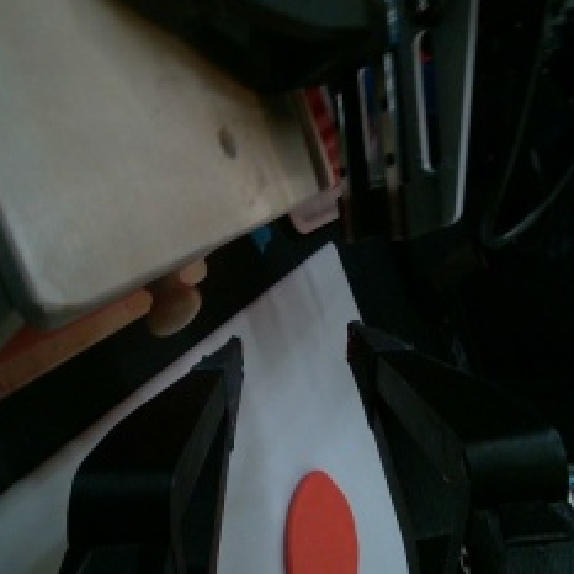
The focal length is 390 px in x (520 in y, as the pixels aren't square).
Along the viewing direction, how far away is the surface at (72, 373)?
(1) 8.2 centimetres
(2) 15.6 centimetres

2

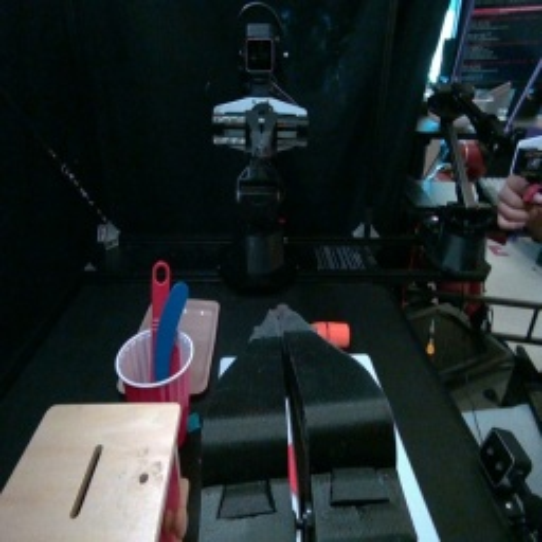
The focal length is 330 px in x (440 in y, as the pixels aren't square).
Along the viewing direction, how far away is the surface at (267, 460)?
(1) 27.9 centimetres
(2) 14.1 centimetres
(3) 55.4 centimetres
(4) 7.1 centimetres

4

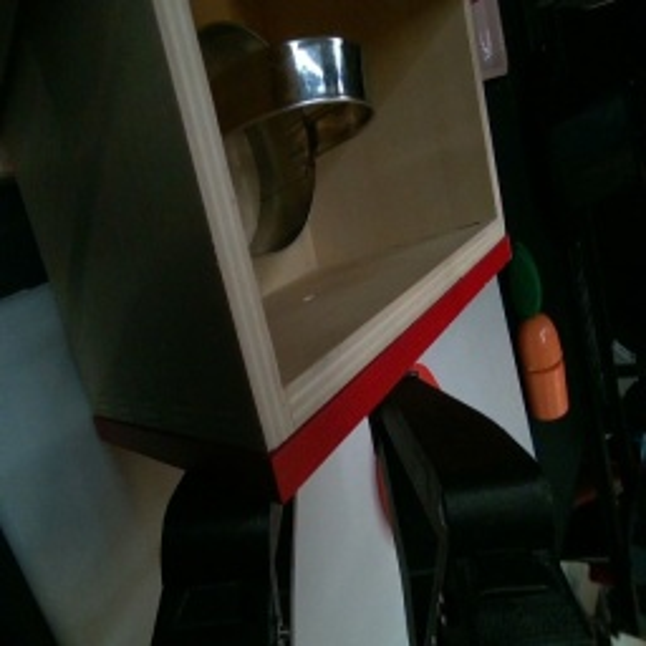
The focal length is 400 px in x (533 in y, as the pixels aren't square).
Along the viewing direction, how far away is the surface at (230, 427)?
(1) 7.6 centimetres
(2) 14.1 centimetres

1

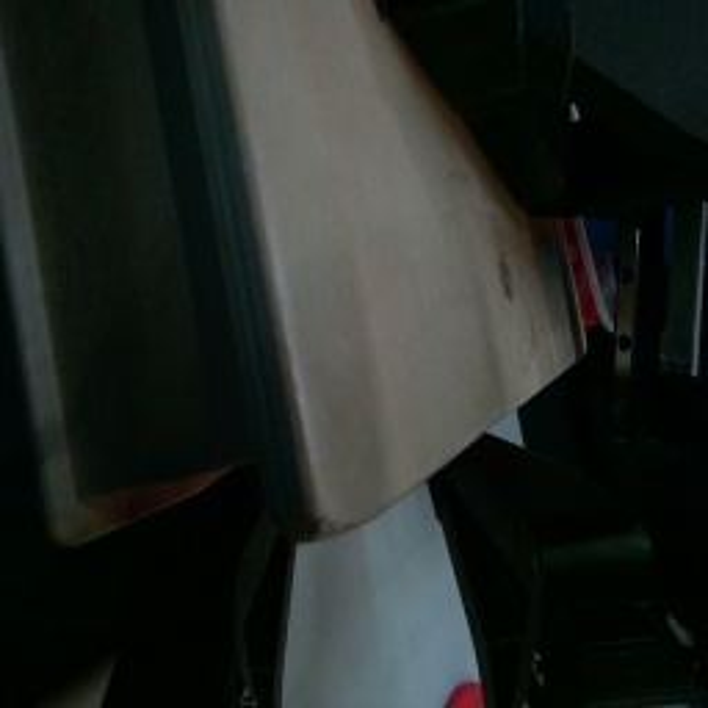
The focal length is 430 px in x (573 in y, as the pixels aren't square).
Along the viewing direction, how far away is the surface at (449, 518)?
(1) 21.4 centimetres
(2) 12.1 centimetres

2

